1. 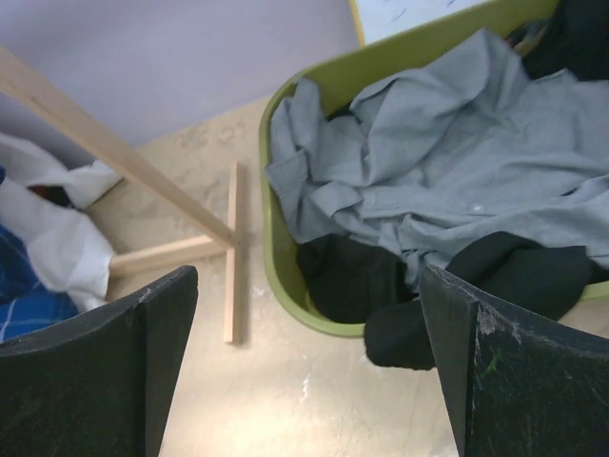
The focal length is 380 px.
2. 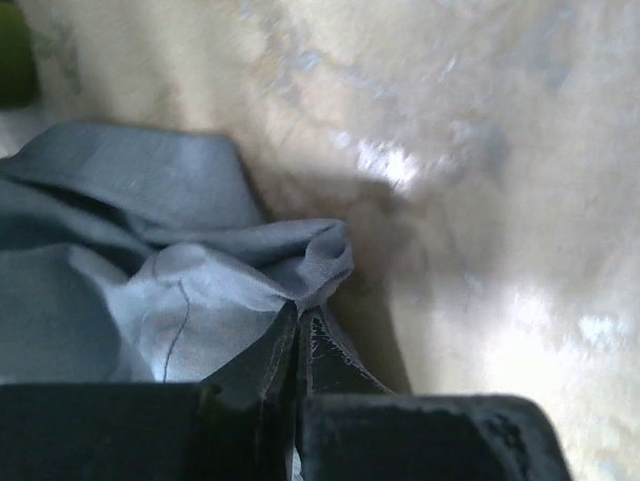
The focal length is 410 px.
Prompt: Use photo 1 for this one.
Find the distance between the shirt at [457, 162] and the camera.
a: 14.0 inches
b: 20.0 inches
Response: a

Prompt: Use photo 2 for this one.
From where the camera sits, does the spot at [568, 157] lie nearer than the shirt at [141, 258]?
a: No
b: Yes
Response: b

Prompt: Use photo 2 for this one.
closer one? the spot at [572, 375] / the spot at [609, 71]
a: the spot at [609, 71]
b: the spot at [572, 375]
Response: a

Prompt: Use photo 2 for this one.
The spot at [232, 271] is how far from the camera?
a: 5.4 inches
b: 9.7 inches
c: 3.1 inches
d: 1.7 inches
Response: a

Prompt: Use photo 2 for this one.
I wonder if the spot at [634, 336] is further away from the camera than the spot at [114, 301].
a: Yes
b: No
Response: b

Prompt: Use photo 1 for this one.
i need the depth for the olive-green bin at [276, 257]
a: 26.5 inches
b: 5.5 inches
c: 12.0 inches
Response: c

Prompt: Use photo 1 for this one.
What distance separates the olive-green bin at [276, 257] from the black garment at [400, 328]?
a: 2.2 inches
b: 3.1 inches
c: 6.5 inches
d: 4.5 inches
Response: d

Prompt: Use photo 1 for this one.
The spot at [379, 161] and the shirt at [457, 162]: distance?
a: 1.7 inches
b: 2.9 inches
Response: b

